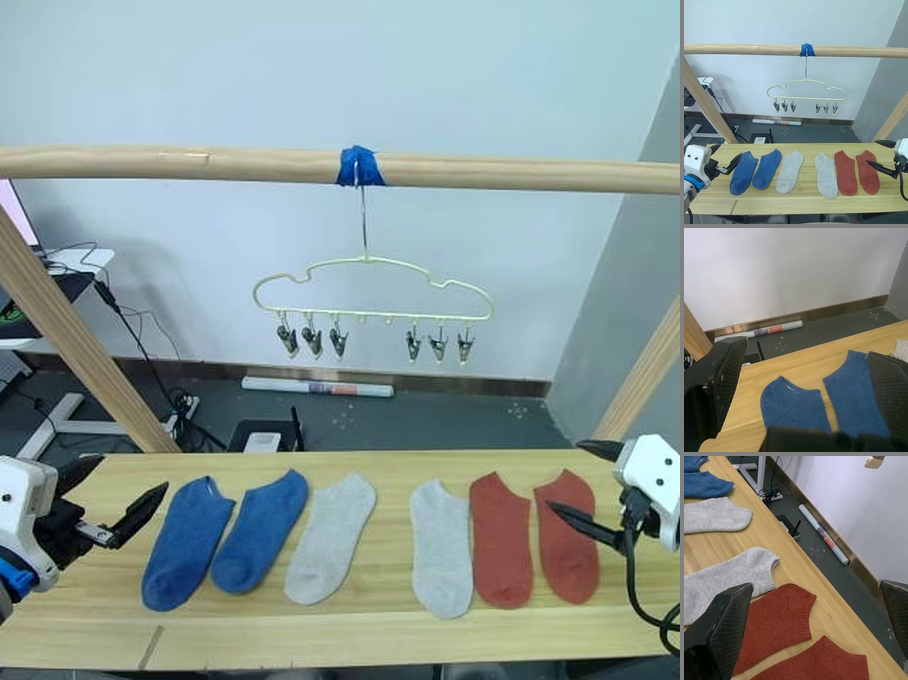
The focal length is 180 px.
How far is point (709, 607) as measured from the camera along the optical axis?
7.1cm

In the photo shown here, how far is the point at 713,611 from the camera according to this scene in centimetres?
6.9

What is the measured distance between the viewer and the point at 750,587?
10.2 centimetres

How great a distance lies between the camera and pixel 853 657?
24.3cm

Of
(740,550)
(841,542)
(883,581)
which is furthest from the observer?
(841,542)

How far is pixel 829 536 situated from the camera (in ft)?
3.962

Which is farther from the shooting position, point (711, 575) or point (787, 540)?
point (787, 540)

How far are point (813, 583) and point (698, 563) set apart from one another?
7.16 inches

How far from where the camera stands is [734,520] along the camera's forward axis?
0.340 meters

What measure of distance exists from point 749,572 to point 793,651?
13.0cm

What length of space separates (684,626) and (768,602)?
0.106m

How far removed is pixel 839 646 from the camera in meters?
0.248

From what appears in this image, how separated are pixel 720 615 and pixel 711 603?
1.1cm

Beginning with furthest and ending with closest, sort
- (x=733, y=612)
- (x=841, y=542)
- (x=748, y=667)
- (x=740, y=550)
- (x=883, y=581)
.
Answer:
(x=841, y=542) → (x=740, y=550) → (x=748, y=667) → (x=883, y=581) → (x=733, y=612)

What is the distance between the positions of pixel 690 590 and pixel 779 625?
124 millimetres

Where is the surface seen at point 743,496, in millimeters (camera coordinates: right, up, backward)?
(-114, 157, -398)

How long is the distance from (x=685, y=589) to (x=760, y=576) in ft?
0.322

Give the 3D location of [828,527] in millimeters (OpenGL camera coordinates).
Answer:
(216, 268, -1201)

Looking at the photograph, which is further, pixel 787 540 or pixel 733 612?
pixel 787 540

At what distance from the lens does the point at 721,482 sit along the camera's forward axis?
0.391 m

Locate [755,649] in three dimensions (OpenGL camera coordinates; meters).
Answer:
(-0.049, -0.097, -0.219)

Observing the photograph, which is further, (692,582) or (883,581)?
(692,582)

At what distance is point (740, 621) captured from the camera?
0.083 meters
